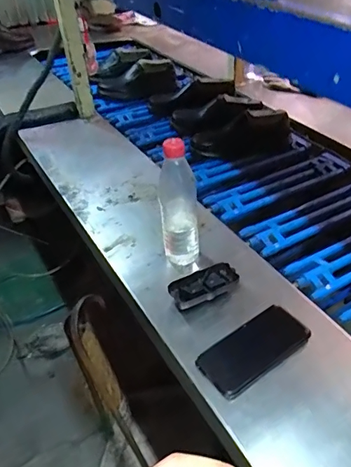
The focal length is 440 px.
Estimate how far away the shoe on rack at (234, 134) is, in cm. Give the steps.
Edges: (190, 143), (289, 125)
Real size across the view ≈ 26.4 cm
Size in pixels = √((289 − 190)² + (143 − 125)²) = 101 px
Distance = focal length × real size ÷ size in pixels = 440 × 26.4 ÷ 101 = 115.0 cm
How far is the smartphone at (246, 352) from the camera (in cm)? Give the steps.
Edges: (210, 382), (294, 318)
Real size across the view ≈ 15.1 cm
Size in pixels = √((294 − 210)² + (382 − 318)²) = 106 px
Distance = focal length × real size ÷ size in pixels = 440 × 15.1 ÷ 106 = 62.7 cm
